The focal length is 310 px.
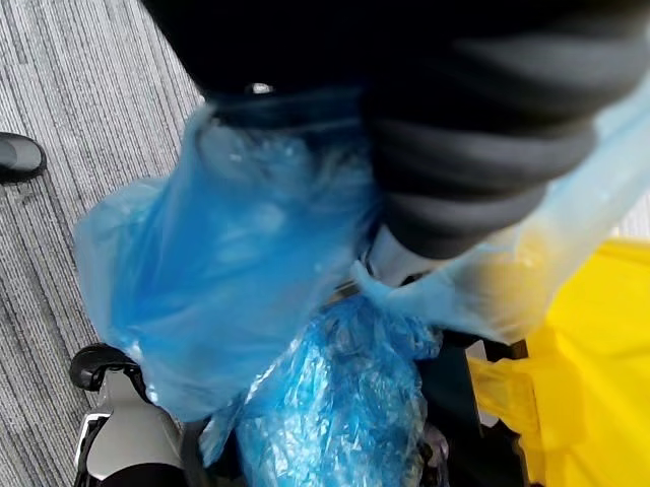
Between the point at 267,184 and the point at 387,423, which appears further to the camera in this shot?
the point at 387,423

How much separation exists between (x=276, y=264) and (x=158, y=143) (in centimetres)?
54.9

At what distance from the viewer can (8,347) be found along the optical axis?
1.519 ft

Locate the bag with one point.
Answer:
(235, 264)

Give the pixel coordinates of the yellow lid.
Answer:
(589, 386)

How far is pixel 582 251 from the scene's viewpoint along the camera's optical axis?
147mm

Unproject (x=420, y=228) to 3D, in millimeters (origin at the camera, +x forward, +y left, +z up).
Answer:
(67, -19, 5)

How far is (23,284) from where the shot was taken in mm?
468

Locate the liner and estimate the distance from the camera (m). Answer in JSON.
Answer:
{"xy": [335, 407], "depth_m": 0.153}

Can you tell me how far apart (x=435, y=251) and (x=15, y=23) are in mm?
720

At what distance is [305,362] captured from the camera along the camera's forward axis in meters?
0.148

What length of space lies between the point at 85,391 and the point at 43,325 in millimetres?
129

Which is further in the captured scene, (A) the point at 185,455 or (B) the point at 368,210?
(A) the point at 185,455

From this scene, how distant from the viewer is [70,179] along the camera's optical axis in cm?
48.2

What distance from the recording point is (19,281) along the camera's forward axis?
465 mm

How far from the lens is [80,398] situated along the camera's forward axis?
507 mm

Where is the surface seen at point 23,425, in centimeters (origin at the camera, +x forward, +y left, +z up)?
(47.2, 49.2, -27.5)

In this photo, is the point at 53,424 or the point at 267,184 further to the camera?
the point at 53,424

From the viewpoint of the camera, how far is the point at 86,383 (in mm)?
491

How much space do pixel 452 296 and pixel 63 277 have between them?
0.594 metres
